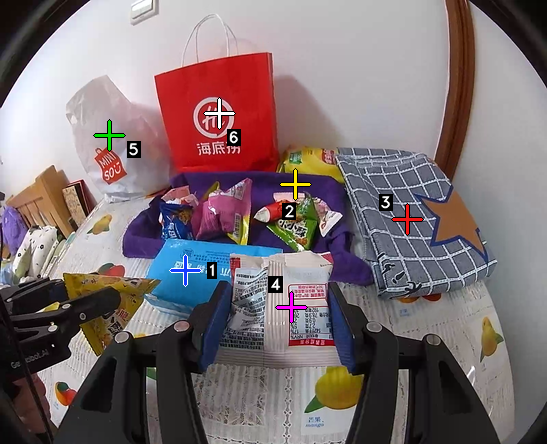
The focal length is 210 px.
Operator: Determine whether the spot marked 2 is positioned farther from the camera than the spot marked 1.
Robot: Yes.
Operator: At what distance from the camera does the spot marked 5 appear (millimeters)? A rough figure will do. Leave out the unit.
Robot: 295
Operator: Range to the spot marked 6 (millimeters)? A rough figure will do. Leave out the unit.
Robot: 335
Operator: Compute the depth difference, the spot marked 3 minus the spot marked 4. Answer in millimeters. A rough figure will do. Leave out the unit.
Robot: 210
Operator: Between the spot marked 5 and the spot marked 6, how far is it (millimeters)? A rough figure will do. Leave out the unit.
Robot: 245
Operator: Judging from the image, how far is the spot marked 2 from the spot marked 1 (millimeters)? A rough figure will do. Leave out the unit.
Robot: 269
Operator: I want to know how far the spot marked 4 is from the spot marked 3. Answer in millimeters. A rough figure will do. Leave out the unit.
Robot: 306
